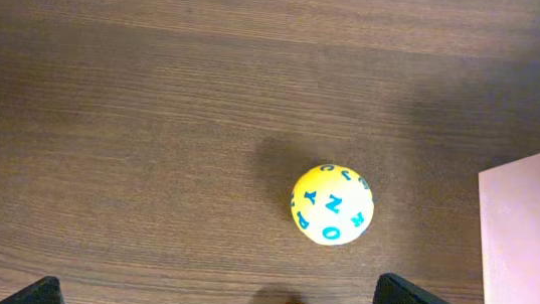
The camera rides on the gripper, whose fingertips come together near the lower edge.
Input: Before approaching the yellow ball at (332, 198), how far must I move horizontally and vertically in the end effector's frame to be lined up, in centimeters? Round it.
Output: The gripper should go 8 centimeters right and 5 centimeters down.
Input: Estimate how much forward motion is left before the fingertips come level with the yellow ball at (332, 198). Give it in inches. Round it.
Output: 6 inches ahead.
